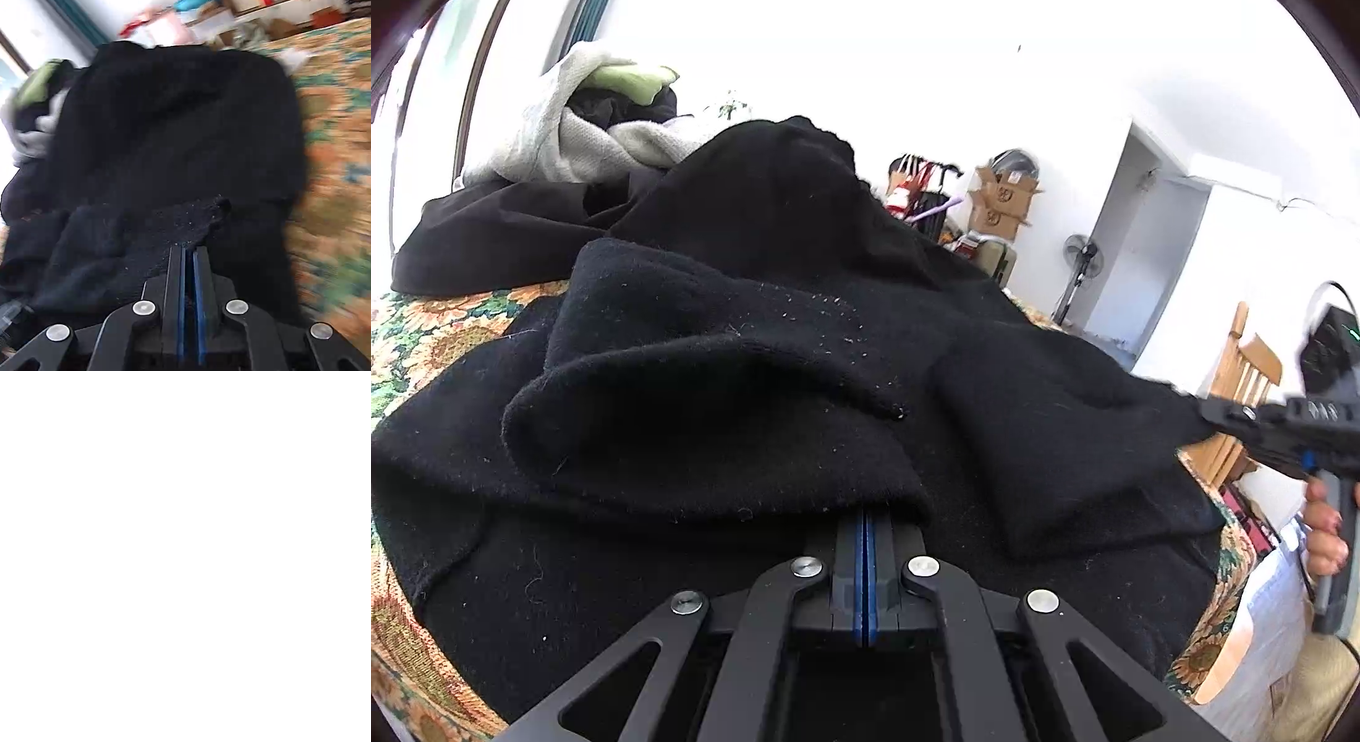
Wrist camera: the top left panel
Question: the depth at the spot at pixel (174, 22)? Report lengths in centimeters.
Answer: 213.4 centimetres

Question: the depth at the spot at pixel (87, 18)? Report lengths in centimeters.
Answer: 257.1 centimetres

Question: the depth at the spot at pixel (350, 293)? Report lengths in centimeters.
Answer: 12.1 centimetres

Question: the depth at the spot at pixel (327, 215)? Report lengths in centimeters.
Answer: 16.1 centimetres

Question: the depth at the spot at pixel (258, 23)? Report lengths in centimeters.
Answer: 181.5 centimetres

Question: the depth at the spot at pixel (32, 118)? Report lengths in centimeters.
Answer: 49.6 centimetres

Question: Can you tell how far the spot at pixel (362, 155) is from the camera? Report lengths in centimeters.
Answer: 17.4 centimetres

